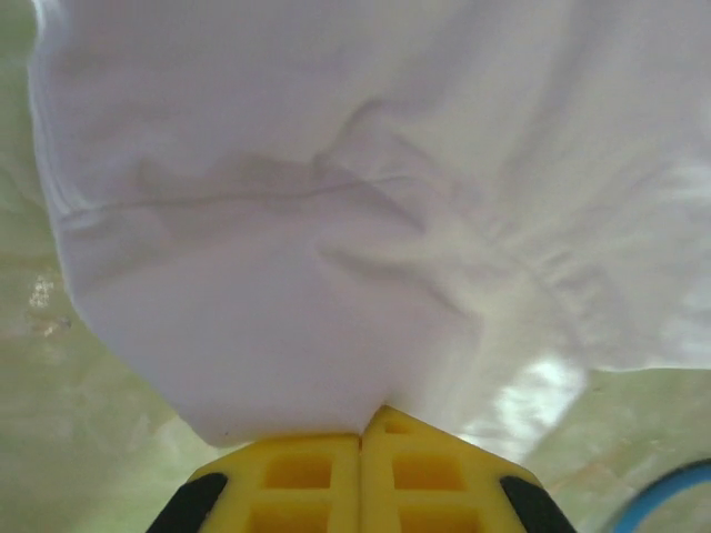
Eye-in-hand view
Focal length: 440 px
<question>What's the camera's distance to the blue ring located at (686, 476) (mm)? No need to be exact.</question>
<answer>Estimated at 265 mm.</answer>
